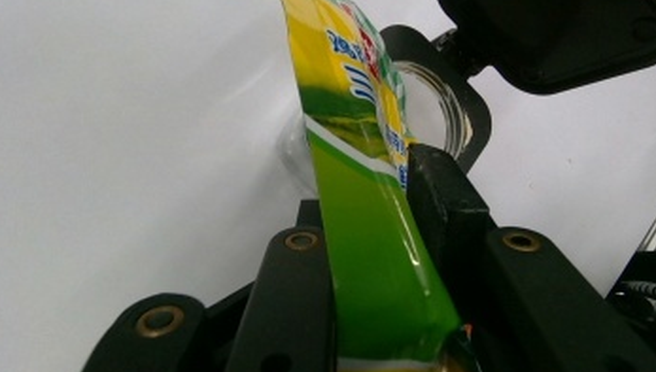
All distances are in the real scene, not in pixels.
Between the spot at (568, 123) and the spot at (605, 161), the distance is 50 millimeters.
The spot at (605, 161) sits 327 millimeters from the camera.
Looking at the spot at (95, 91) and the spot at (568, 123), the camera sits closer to the spot at (95, 91).
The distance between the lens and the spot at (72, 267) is 213 millimeters.
